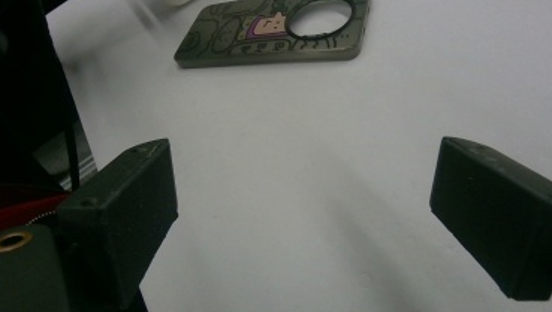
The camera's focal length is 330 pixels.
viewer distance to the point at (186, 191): 215 millimetres
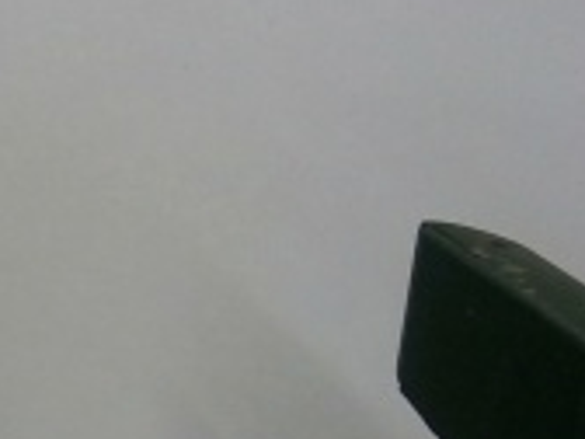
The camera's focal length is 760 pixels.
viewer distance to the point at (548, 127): 233 millimetres
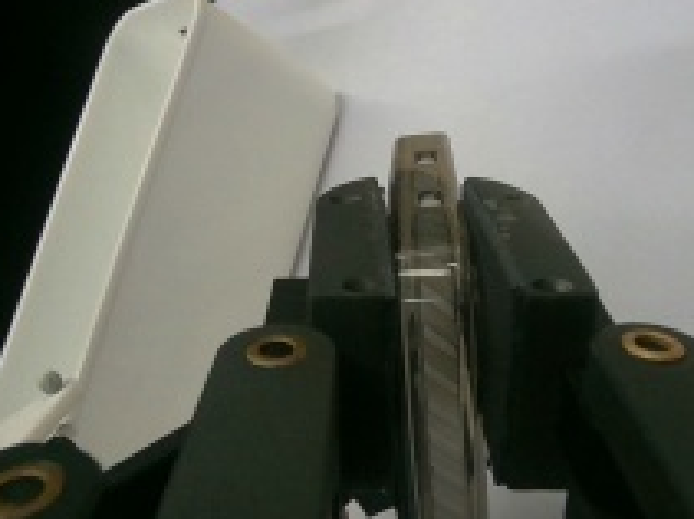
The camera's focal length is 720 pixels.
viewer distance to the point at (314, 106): 358 millimetres
